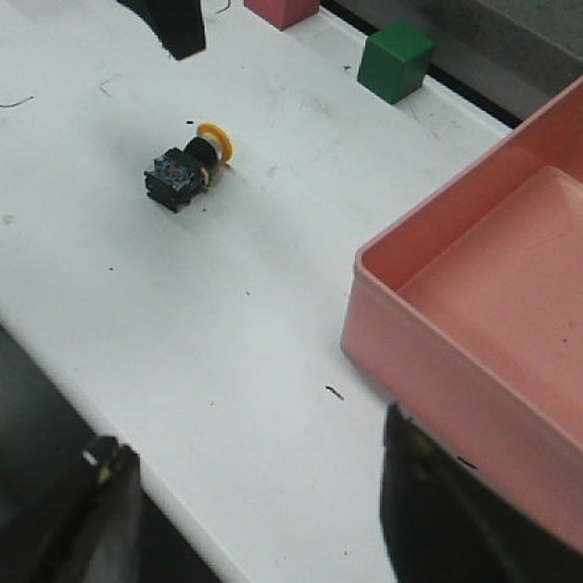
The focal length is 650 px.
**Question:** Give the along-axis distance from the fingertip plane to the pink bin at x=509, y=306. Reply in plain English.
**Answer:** Around 0.375 metres forward.

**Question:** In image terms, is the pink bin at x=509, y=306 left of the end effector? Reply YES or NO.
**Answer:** NO.

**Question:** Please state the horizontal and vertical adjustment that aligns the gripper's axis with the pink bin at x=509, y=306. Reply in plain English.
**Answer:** It's 0.199 metres right and 0.110 metres down in the gripper's frame.

